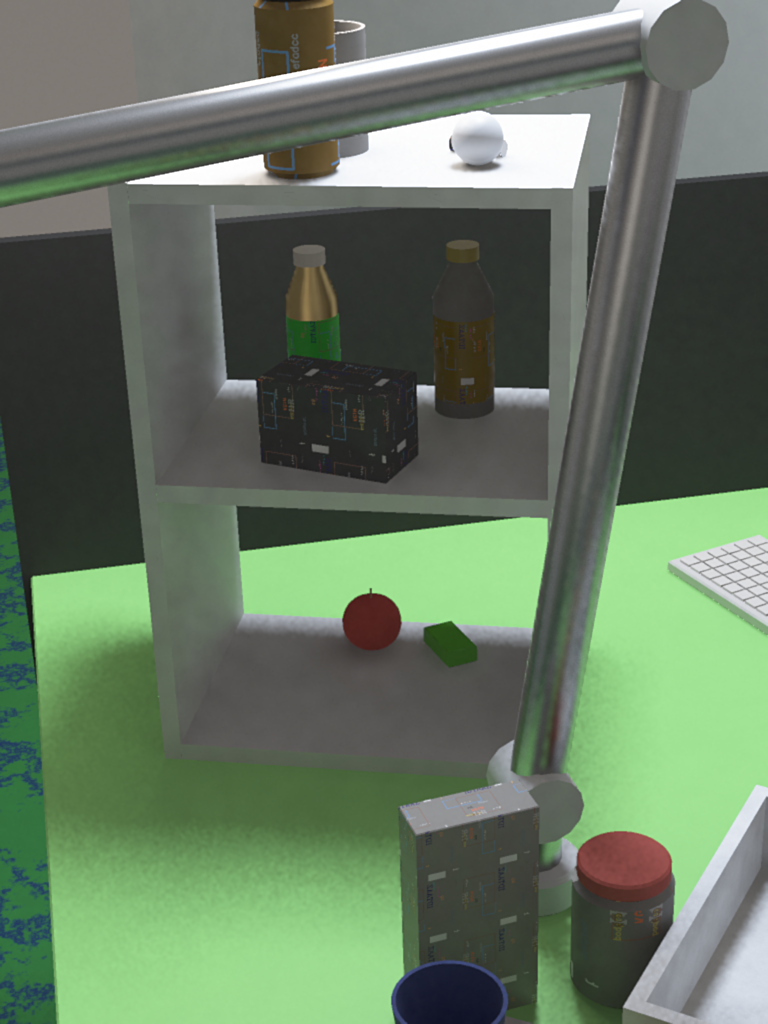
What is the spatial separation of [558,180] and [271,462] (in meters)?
0.369

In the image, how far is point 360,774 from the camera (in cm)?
159.0

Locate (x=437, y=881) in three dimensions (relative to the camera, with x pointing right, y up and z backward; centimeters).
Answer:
(3.8, -26.3, -122.5)

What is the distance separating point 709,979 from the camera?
1.318 meters

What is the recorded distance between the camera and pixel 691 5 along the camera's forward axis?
3.670ft

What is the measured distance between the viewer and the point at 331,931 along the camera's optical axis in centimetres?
138.8

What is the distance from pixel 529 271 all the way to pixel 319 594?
1.430ft

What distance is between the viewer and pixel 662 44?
112.4cm

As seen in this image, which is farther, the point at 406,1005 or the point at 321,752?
the point at 321,752

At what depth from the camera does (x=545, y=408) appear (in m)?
1.634

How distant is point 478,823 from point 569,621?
0.584 ft

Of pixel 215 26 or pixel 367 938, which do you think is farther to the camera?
pixel 215 26

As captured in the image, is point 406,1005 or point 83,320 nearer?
point 406,1005

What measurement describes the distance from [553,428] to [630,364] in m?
0.199

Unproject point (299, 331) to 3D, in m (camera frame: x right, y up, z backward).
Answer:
(-0.079, 0.170, -1.613)

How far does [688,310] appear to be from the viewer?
2.008 meters

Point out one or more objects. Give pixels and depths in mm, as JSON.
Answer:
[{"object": "bottle", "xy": [463, 336], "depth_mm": 1581}, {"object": "block", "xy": [450, 644], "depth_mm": 1732}]

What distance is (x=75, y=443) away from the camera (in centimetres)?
191.8
